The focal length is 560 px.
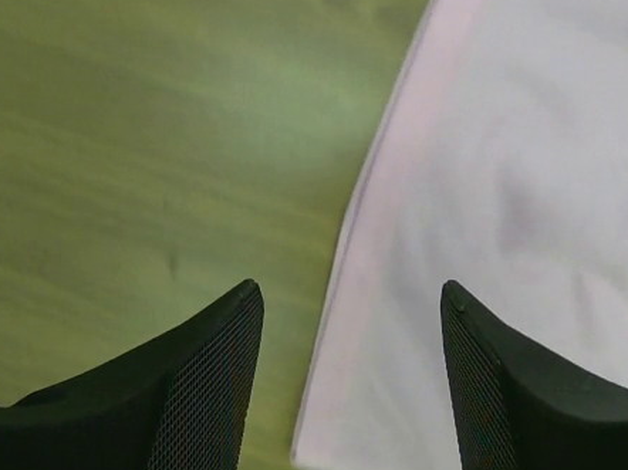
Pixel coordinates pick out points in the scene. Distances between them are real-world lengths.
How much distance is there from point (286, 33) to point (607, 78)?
5.38 inches

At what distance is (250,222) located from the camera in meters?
0.244

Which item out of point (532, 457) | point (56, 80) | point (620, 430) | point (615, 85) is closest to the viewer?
point (620, 430)

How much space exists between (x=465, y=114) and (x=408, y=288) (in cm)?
7.8

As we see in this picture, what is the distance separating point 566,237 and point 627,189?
0.109 ft

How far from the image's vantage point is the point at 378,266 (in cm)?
23.9

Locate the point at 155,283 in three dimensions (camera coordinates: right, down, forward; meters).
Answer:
(-0.068, 0.021, 0.251)

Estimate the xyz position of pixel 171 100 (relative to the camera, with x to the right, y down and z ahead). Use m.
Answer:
(-0.059, -0.057, 0.239)

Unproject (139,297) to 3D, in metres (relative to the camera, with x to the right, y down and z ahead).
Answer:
(-0.075, 0.027, 0.253)

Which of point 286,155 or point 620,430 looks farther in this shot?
point 286,155

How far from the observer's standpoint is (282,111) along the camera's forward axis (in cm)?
23.6

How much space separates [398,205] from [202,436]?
15.4 centimetres

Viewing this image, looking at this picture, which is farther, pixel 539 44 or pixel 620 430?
pixel 539 44

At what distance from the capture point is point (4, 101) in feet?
0.806

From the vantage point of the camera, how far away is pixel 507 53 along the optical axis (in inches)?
8.79

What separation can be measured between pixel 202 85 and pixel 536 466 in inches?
8.28

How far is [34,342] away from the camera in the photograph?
0.260 metres

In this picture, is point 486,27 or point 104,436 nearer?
point 104,436

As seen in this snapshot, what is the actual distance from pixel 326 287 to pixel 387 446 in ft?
0.259

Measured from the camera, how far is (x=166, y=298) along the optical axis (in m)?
0.252

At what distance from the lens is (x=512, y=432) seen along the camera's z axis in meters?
0.071

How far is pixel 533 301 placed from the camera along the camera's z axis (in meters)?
0.237

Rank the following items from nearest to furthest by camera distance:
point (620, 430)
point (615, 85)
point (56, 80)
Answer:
1. point (620, 430)
2. point (615, 85)
3. point (56, 80)
